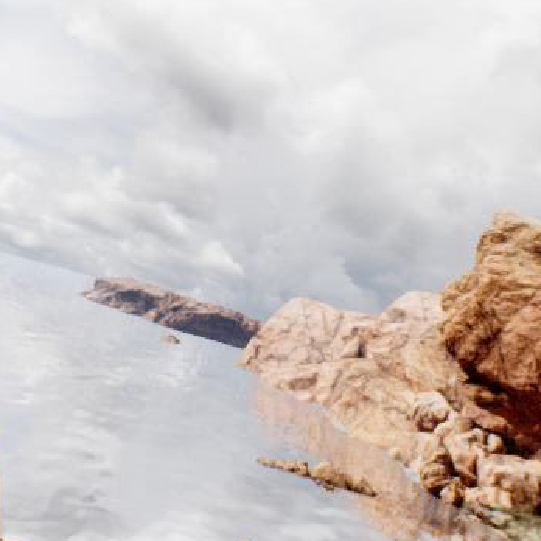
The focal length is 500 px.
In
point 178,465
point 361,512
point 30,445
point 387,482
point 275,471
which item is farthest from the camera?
point 387,482

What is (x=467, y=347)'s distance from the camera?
194 feet

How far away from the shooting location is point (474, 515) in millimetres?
78098

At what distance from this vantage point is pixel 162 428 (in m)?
74.0

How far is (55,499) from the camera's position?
144 feet

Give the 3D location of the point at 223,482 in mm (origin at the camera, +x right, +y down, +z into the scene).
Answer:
(-5931, 25341, 60383)

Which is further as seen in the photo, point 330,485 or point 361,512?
point 330,485

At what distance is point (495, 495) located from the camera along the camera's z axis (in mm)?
81516

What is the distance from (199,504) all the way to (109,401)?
32414 mm

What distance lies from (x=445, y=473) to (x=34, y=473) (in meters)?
62.7

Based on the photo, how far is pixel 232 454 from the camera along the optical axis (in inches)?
2831

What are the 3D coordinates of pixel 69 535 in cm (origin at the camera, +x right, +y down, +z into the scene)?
(-1619, 2110, 3941)

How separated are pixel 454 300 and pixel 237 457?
36463mm

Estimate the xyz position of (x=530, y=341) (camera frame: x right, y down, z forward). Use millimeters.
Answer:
(26015, 7050, 52794)

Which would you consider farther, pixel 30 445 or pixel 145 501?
pixel 30 445

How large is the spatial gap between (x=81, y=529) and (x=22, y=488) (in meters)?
7.65

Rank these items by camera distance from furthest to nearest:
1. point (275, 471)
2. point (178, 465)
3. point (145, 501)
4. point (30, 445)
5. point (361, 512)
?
point (275, 471)
point (361, 512)
point (178, 465)
point (30, 445)
point (145, 501)

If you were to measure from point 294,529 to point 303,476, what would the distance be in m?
18.2

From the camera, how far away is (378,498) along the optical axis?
72969 mm

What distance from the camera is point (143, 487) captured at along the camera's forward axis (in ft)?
172

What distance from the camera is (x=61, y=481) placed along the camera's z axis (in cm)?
4783

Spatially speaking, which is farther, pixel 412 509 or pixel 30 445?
pixel 412 509

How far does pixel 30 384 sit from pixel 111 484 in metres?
32.4
